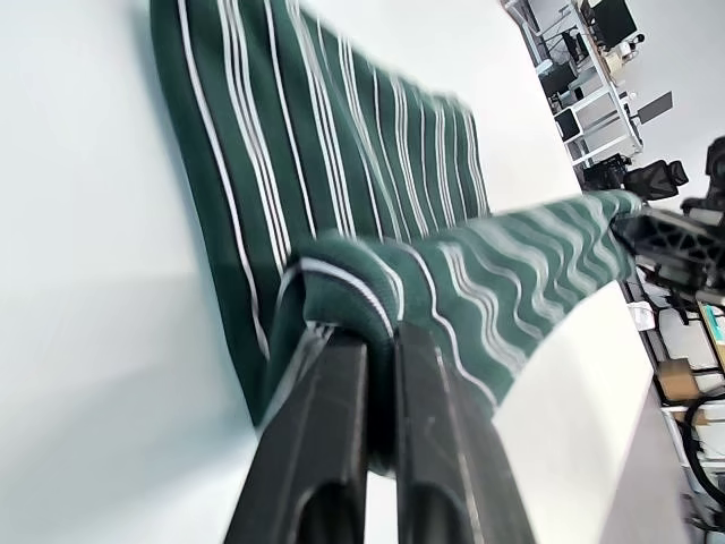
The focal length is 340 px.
How far apart are pixel (141, 273) and pixel (339, 82) in real space, point to point?
(1) 73 mm
(2) 157 mm
(3) 339 mm
(4) 34 mm
Answer:
2
How far off is pixel (339, 82) from whoever took this picture?
(1) 201 mm
(2) 299 mm
Answer:
1
What is the depth value of pixel (156, 306)?
(1) 77 mm
(2) 115 mm
Answer:
2
Could you estimate how far pixel (161, 264) is from the camera?
(1) 119 mm
(2) 216 mm
(3) 66 mm
Answer:
1
Which is nearer to the camera, would you say: pixel (284, 176) or pixel (365, 305)?
(1) pixel (365, 305)
(2) pixel (284, 176)
Answer:
1
